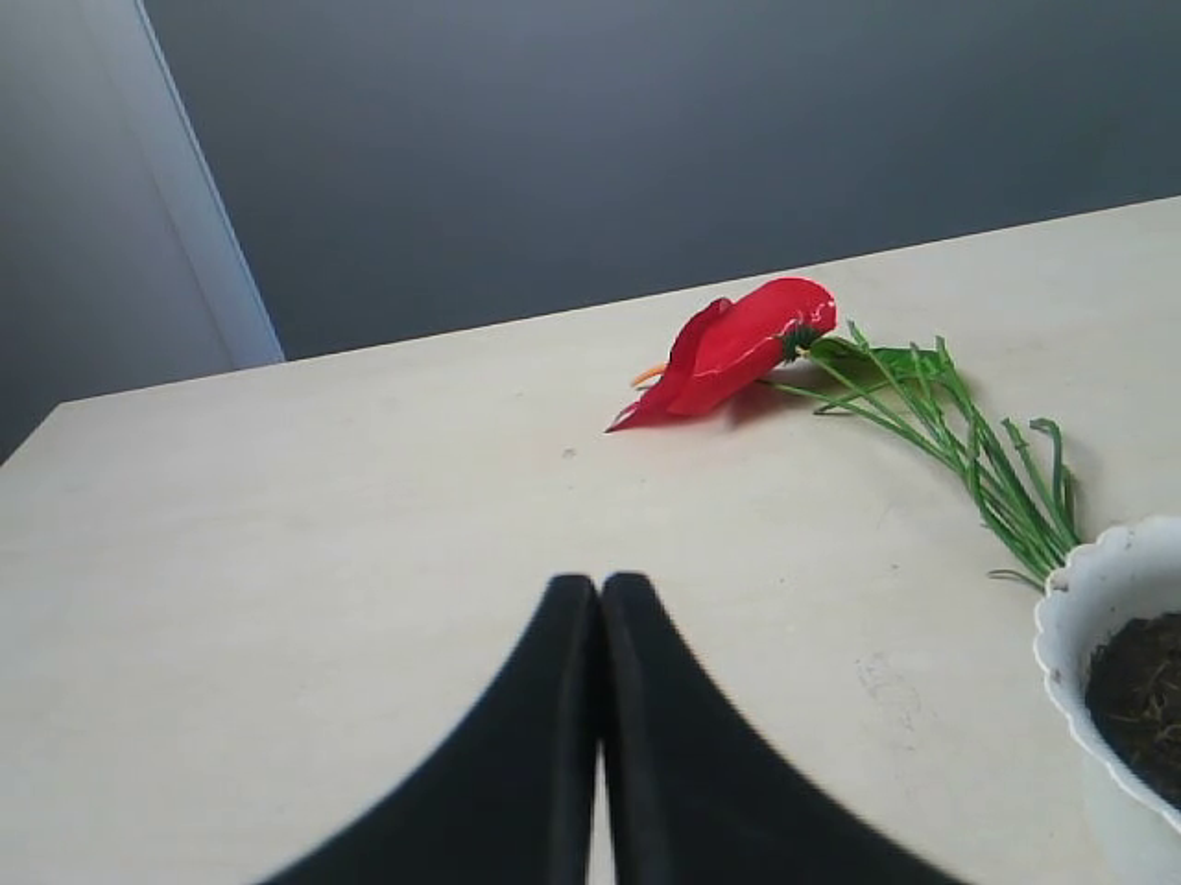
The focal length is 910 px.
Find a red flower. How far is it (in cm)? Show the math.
Location: (740, 343)
Endpoints: (610, 427), (821, 284)
Size in the image = √((821 − 610)² + (427 − 284)²) = 255 px
Physical size ≈ 15.7 cm
Depth = focal length × physical size / size in the image = 910 × 15.7 / 255 = 56.0 cm
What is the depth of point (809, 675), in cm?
36.5
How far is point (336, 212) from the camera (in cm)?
102.6
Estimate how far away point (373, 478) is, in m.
0.558
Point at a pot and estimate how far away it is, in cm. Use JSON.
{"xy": [1117, 600], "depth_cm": 29.7}
